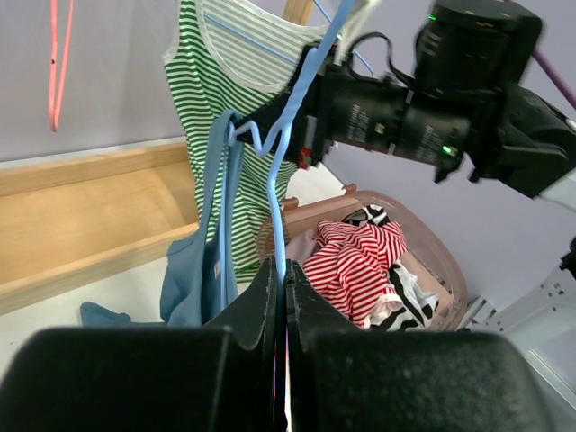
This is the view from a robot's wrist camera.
Q1. what is distance of the spot at pixel (x=510, y=148) to the camera
In inches, please.
A1. 9.9 in

Q2. what is distance of the spot at pixel (x=350, y=284) to the camera
In inches, please.
A2. 22.9 in

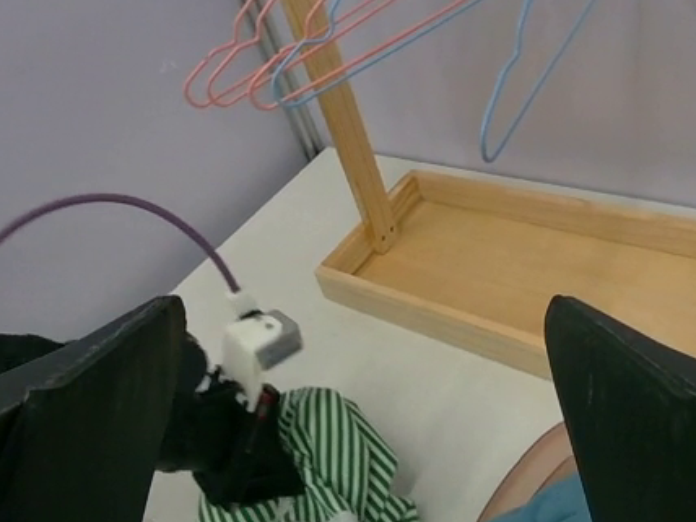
Q3. what is distance of the spot at pixel (x=404, y=410) to the camera
In inches, please.
A3. 27.9 in

Q4. what is distance of the spot at pixel (x=90, y=410) to the camera
In inches, please.
A4. 4.0 in

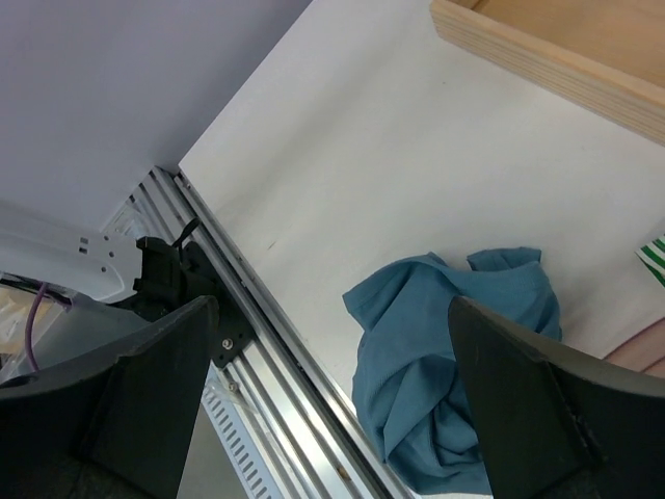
Q5. what is distance of the spot at pixel (x=589, y=75) to the camera
In inches, please.
A5. 14.5 in

Q6. what is distance of the spot at pixel (x=513, y=448) to the camera
In inches, please.
A6. 3.8 in

